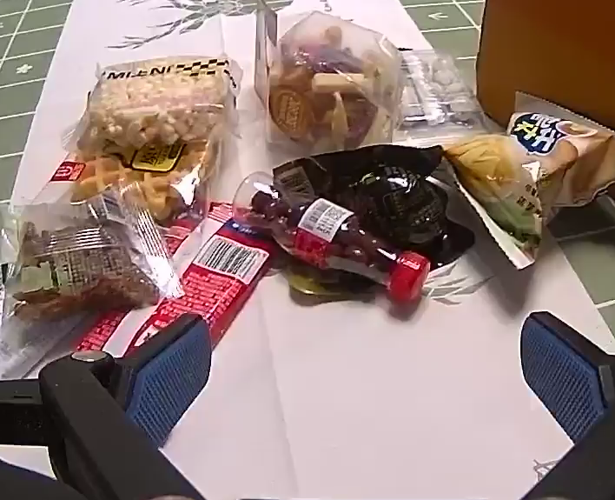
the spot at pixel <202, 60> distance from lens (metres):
0.367
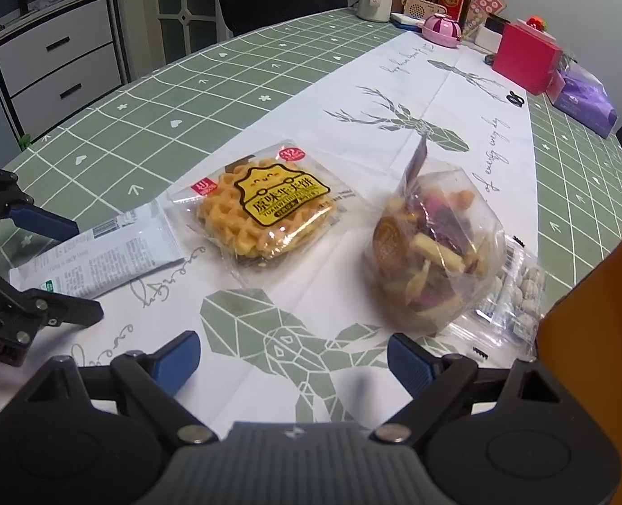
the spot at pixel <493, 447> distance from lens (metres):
0.048
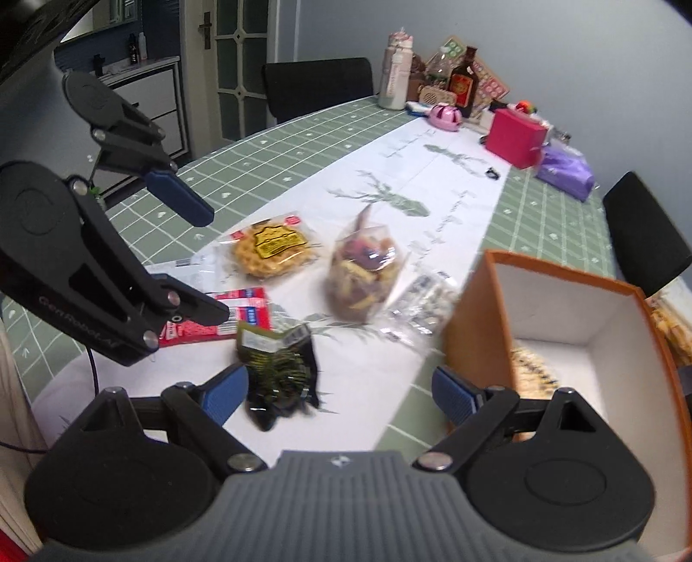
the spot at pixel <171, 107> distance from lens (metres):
1.560
